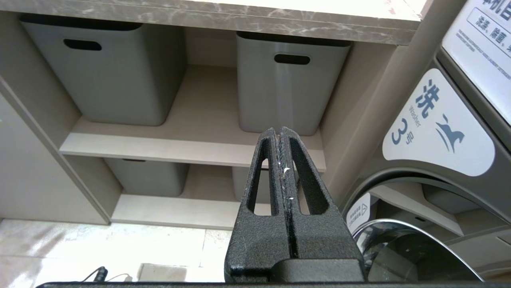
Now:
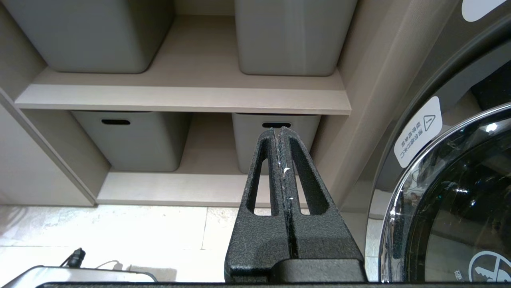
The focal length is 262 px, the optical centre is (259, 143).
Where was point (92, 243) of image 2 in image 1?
[107, 257]
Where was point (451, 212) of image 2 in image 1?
[377, 268]
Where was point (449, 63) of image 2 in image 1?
[377, 175]
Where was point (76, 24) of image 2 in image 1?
[113, 93]
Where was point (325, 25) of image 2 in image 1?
[308, 104]
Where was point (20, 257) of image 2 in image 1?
[45, 267]
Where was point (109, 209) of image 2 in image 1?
[120, 227]
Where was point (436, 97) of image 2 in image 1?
[370, 194]
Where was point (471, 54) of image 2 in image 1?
[386, 177]
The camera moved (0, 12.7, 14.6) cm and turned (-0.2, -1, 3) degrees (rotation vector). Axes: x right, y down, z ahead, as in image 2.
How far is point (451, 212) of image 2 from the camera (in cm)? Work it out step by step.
Match in image 1: (377, 268)
Lens distortion: small
Without the rotation = (377, 268) rotated by (0.2, 1, -3) degrees = (389, 261)
Disparity in x = 389 - 451 = -62 px
Pixels from centre = 389 - 259 = 130 px
Depth = (focal length * move right - pixels from centre * move ahead) / disparity = (262 * 0 - 130 * 14.6) / (-62) = (0 - 1898) / (-62) = -1898 / (-62) = 30.6 cm
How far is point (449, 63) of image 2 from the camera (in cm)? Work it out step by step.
Match in image 1: (377, 175)
Lens distortion: small
Without the rotation = (377, 175) rotated by (0.2, 1, -3) degrees = (384, 168)
Disparity in y = 168 - 63 = 105 px
Pixels from centre = 168 - 143 = 25 px
Depth = (focal length * move down - pixels from centre * move ahead) / disparity = (262 * 12.7 - 25 * 14.6) / 105 = (3327.4 - 365) / 105 = 2962.4 / 105 = 28.2 cm
